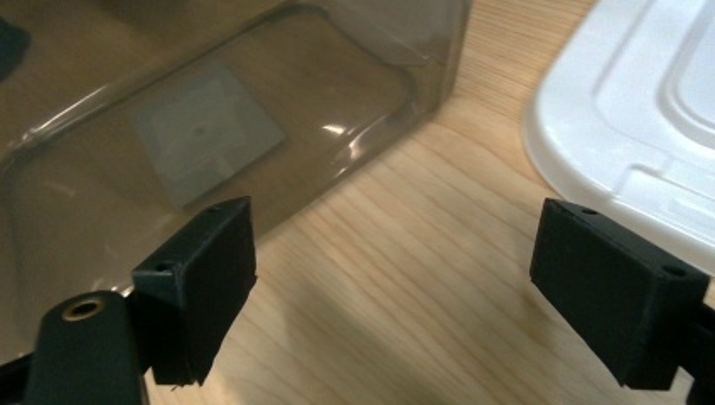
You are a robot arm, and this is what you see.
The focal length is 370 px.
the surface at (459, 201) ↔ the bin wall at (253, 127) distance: 9.2 centimetres
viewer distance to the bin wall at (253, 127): 15.9 centimetres
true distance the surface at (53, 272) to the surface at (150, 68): 11.8 centimetres
